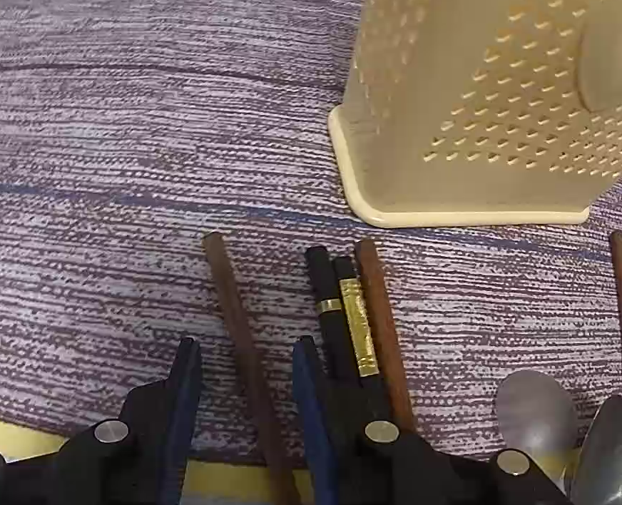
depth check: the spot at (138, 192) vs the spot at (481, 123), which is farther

the spot at (138, 192)

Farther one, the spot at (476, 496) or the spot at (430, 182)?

the spot at (430, 182)

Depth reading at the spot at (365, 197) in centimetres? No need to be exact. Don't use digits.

sixteen centimetres

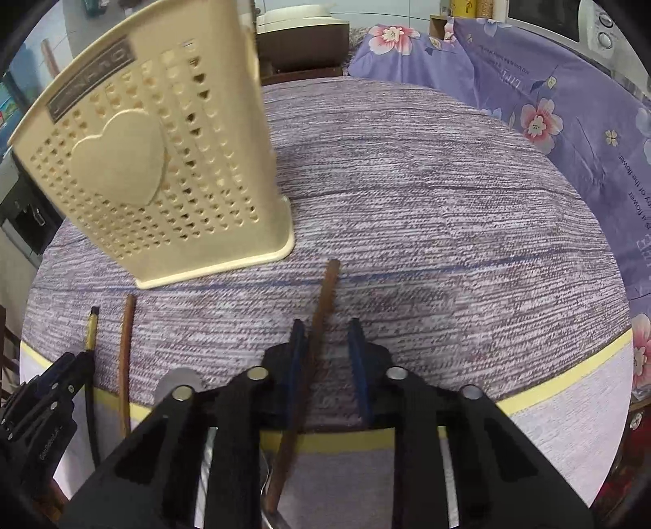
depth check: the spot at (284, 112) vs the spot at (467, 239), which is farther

the spot at (284, 112)

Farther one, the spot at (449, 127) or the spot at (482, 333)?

the spot at (449, 127)

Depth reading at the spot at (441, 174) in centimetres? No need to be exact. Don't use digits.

nineteen centimetres

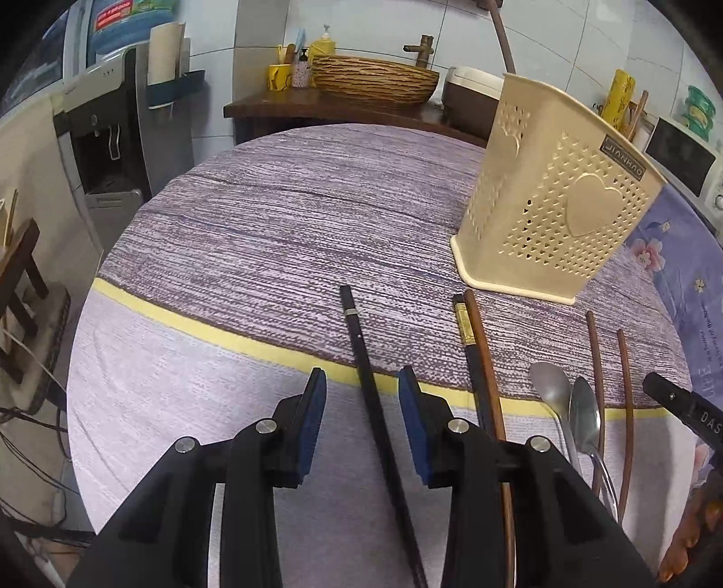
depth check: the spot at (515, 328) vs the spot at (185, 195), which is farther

the spot at (185, 195)

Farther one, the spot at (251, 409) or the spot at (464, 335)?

the spot at (464, 335)

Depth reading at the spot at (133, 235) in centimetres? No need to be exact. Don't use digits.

nineteen centimetres

